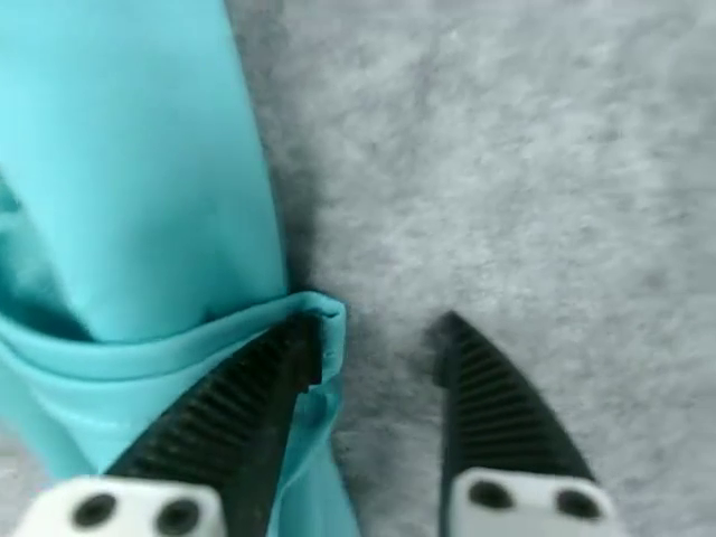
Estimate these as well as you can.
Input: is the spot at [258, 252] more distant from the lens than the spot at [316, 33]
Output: yes
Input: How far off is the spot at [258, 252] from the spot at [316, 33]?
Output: roughly 4.6 centimeters
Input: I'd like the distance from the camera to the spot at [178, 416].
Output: roughly 9.3 centimeters
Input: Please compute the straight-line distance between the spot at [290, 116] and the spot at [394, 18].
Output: roughly 2.6 centimeters
